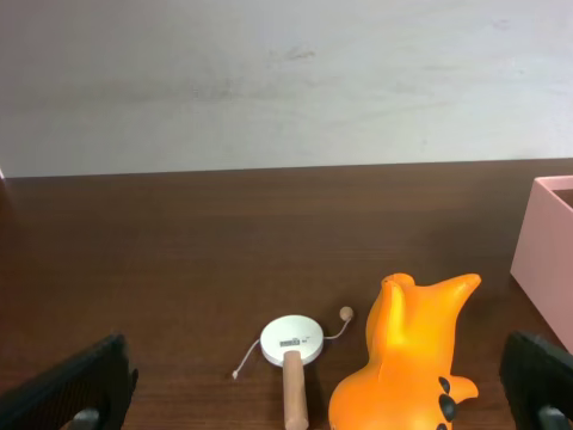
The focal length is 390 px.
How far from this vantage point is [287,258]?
41.8cm

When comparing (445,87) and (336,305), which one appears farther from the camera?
(445,87)

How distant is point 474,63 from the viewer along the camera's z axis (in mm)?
523

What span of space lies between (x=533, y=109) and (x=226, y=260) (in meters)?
0.492

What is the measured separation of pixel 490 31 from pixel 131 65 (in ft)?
1.662

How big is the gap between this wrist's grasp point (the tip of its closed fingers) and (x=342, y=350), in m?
0.224

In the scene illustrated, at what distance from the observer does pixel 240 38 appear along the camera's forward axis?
54.7 centimetres

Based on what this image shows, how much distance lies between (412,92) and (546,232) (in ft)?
1.052

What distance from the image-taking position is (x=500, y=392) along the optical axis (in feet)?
0.837

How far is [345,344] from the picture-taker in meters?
0.309

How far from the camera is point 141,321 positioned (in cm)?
35.7

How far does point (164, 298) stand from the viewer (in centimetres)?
38.2

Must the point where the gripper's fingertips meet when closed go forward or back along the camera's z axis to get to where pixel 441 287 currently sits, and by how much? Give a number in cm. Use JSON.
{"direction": "forward", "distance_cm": 17.4}

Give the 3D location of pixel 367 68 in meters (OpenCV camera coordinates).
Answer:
(0.116, -0.209, 0.545)

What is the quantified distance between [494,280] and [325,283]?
0.533 feet

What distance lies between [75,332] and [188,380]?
0.127m

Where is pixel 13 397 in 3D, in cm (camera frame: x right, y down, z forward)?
(-4.5, 3.0, 6.8)

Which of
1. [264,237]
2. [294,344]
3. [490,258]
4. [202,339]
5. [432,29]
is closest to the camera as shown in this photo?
[294,344]

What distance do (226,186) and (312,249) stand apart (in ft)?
0.706

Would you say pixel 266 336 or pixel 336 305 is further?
pixel 336 305

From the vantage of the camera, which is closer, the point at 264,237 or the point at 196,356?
the point at 196,356

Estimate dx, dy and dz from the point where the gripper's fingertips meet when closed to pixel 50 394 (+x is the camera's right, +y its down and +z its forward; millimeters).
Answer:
(-49, -3, -24)

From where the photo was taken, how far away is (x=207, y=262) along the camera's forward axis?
0.426 metres

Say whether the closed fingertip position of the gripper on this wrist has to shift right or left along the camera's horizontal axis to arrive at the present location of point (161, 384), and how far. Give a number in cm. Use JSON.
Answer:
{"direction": "left", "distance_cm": 10.0}

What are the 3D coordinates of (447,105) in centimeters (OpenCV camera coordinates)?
(23.8, -16.2, 55.5)

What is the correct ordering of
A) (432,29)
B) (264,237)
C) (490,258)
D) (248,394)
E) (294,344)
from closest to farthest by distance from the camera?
(248,394), (294,344), (490,258), (264,237), (432,29)

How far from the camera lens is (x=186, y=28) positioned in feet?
1.801
